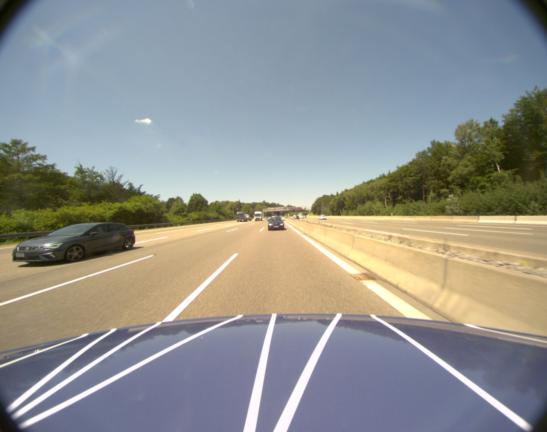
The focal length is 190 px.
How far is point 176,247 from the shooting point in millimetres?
10966

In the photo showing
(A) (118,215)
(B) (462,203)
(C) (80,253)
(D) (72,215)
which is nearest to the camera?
(C) (80,253)

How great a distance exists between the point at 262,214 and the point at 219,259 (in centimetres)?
5915

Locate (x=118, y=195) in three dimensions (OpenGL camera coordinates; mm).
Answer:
(-43062, 6169, -53068)

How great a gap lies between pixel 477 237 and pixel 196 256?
53.7ft

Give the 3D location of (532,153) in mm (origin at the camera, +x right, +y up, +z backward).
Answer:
(55962, 14066, -41738)

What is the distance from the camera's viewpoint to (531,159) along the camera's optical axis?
3967 cm

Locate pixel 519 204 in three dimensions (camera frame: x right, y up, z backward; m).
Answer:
(41.69, 2.37, -32.68)

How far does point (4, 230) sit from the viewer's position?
17.1 metres

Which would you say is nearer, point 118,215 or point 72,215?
point 72,215

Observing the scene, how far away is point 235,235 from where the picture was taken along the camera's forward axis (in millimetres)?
16647

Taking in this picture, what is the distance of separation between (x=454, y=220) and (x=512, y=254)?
24958 millimetres

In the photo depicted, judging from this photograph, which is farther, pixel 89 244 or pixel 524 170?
pixel 524 170

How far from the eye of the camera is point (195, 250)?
9.75m

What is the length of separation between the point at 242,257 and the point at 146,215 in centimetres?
3720

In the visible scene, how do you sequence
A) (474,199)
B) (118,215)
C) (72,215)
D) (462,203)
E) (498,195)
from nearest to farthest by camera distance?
(72,215) < (118,215) < (498,195) < (474,199) < (462,203)

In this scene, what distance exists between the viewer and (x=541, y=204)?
103 ft

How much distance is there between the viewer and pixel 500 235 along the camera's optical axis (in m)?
12.5

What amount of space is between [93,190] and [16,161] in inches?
649

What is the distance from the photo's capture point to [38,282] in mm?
5405

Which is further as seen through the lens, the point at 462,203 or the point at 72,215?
the point at 462,203

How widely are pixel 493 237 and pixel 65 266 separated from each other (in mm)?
21508

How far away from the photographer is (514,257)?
6673mm
